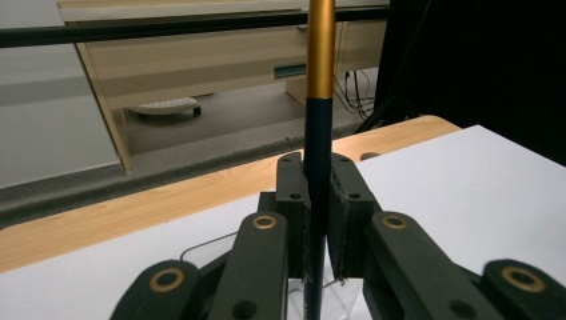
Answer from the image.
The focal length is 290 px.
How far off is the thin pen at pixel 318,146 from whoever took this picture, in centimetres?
8.9

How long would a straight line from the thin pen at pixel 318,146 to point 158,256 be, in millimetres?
291

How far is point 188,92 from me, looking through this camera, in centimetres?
132.8

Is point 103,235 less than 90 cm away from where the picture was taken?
Yes.

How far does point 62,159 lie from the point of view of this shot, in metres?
1.195

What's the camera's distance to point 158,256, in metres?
0.315

